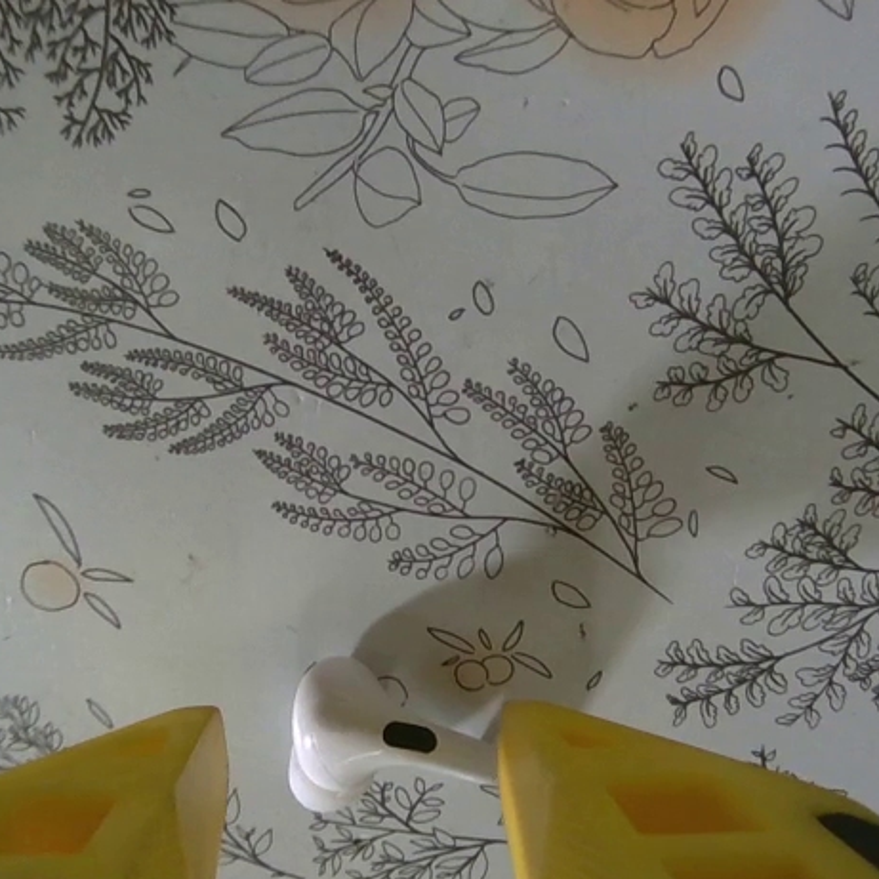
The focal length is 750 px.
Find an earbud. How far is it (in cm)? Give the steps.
Location: (351, 729)
Edges: (292, 735), (464, 735)
Size in the image = 464 - 292 = 172 px
Real size ≈ 2.5 cm
Distance = focal length * real size / size in the image = 750 * 2.5 / 172 = 10.9 cm
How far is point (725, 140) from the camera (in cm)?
9.5
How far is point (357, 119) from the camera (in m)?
0.094
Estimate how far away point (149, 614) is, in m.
0.109
